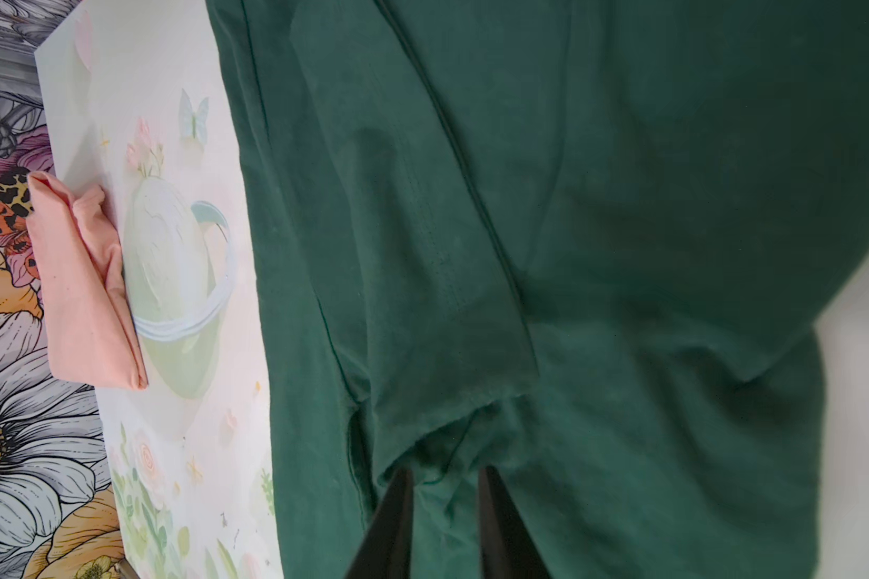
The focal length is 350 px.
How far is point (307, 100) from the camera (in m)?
0.180
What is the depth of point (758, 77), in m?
0.094
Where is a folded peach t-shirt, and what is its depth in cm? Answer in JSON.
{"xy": [85, 286], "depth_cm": 37.9}
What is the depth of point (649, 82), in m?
0.106
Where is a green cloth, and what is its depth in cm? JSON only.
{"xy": [603, 166], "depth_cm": 11.5}
